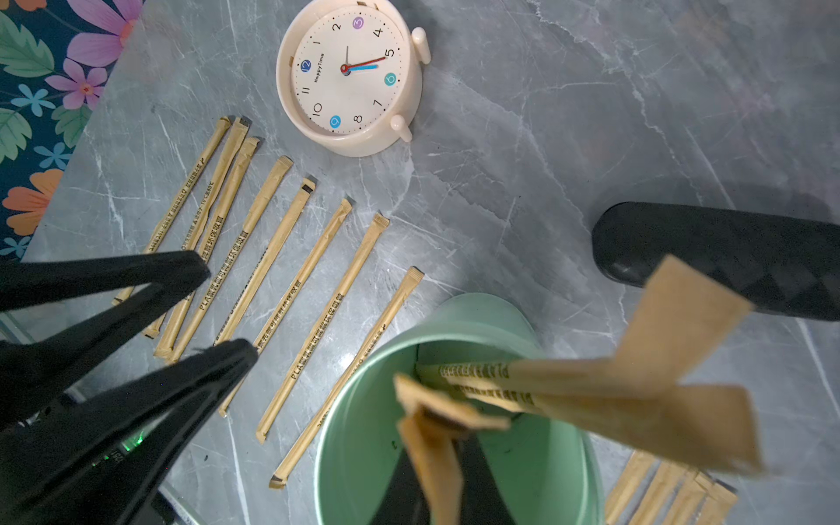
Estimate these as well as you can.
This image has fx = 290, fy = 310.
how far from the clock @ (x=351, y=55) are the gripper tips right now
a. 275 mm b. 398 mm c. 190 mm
a.

